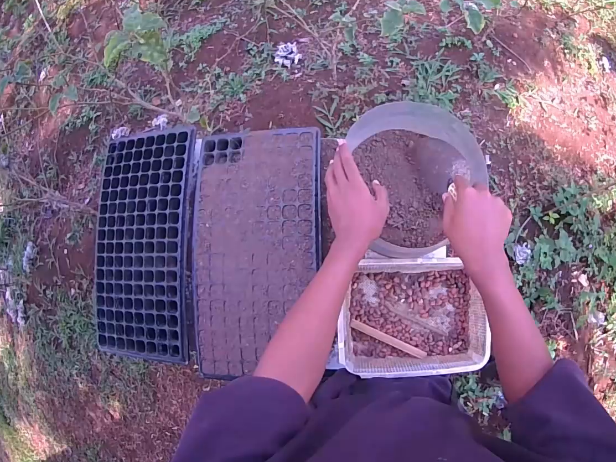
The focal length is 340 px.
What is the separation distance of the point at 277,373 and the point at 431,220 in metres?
0.389

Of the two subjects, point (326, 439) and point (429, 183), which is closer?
point (326, 439)

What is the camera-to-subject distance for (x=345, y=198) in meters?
0.488

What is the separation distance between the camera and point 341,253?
1.479 ft

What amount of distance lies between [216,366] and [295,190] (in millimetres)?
405

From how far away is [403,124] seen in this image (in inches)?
22.17

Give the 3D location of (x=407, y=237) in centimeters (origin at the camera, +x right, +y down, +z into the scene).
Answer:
(17.1, 1.1, 56.9)

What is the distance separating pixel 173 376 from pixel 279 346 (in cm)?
144.8

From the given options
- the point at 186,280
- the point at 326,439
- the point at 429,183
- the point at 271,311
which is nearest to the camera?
the point at 326,439

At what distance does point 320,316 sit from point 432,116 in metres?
0.383

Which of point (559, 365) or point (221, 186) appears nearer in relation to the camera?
point (559, 365)

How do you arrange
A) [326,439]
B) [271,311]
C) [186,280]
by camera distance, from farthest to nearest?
[186,280]
[271,311]
[326,439]

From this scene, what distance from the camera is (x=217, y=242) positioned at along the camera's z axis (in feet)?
2.297

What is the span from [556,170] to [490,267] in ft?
4.810

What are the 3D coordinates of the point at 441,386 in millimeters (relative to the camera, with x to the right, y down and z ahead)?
(219, 269, 505)

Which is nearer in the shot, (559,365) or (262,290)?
(559,365)

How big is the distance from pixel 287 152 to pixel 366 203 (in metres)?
0.289

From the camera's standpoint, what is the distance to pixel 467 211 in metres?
0.369

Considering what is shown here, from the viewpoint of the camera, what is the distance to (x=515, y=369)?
1.082 feet

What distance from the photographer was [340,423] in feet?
1.024

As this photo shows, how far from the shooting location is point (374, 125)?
1.824 feet

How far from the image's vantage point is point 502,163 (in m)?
1.403

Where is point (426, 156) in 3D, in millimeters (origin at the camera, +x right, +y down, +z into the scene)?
(208, -134, 567)
